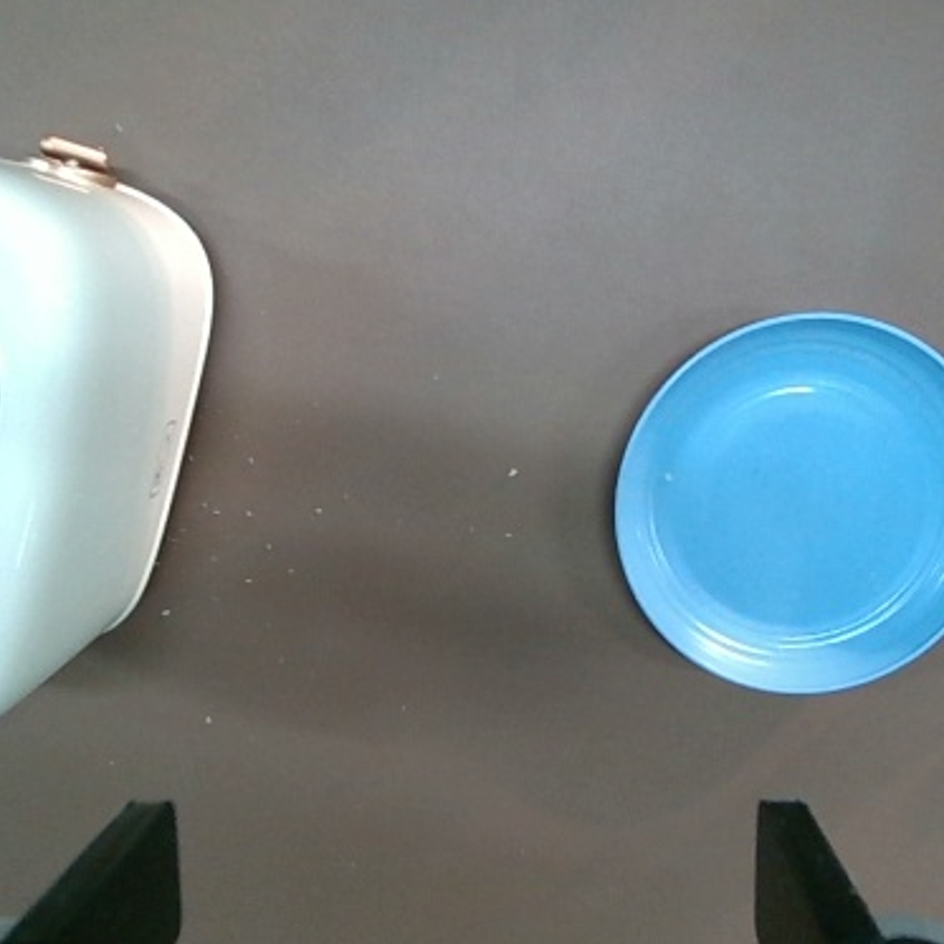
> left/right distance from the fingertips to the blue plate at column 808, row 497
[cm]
Right: 16 centimeters
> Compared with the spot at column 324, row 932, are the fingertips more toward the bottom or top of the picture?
Top
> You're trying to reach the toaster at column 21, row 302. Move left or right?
Left
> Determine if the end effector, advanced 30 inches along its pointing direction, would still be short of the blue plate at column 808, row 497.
No
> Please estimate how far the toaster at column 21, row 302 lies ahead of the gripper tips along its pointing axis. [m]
Approx. 0.18 meters
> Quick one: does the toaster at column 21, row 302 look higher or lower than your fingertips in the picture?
Higher
